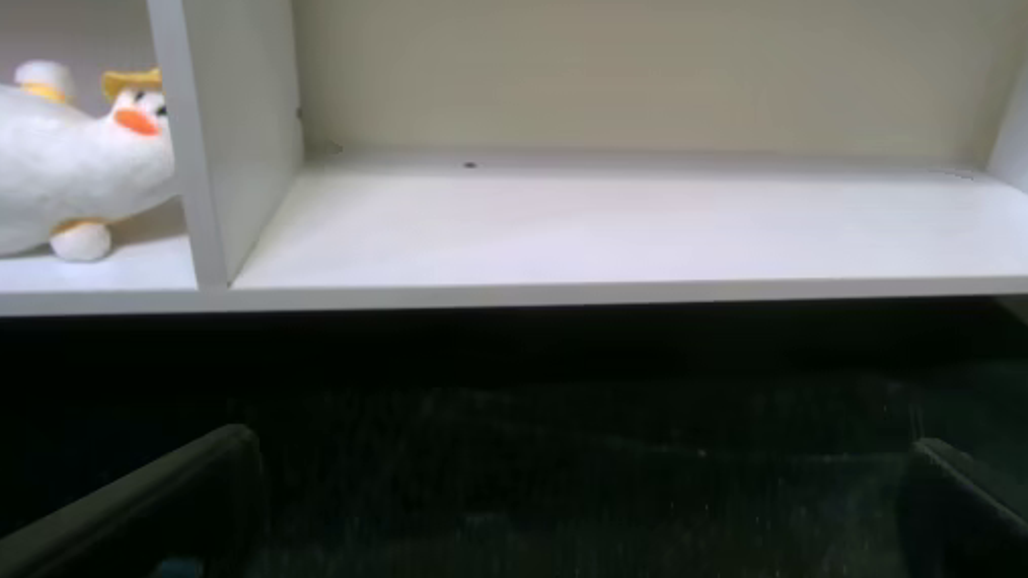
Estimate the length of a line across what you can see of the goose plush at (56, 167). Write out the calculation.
Physical size ≈ 9.2 cm
Edges: (56, 63), (56, 256)
Apparent size = 256 - 63 = 193 px
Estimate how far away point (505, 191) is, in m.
0.416
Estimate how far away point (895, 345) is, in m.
0.460
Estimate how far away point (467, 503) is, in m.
0.313
